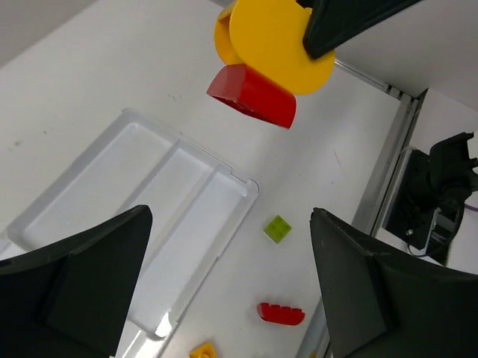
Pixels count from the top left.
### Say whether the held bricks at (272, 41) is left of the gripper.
no

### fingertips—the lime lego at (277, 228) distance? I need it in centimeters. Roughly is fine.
34 centimeters

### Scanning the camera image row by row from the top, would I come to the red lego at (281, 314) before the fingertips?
no

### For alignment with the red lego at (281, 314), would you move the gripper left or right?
right

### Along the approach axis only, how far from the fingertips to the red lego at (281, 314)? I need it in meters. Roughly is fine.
0.03 meters

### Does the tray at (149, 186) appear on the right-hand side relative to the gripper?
no

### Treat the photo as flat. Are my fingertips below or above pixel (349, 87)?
below

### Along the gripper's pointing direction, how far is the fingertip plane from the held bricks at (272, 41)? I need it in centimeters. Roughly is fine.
7 centimeters

